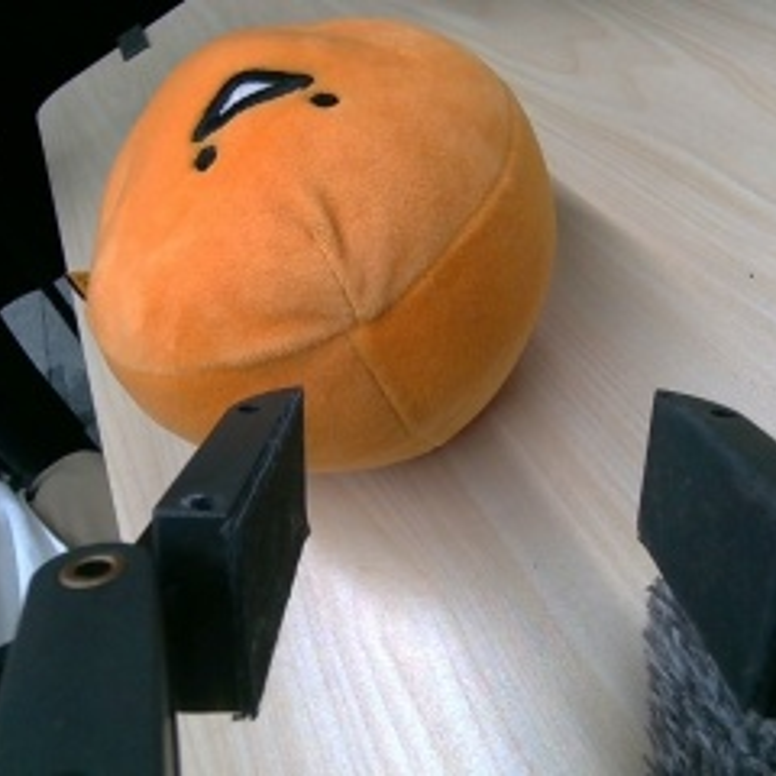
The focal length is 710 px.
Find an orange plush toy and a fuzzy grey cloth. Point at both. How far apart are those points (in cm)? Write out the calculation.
Orange plush toy: pixel (321, 227), depth ≈ 13.2 cm
Fuzzy grey cloth: pixel (693, 712), depth ≈ 12.9 cm
Offset in the image plane ≈ 11.4 cm
Depth offset = 13.2 - 12.9 = 0.3 cm
Total distance = √(offset in the image plane² + depth offset²) = √(11.4² + 0.3²) = 11.4 cm
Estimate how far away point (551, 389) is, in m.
0.201
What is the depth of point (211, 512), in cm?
6.9
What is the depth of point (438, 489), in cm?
19.7
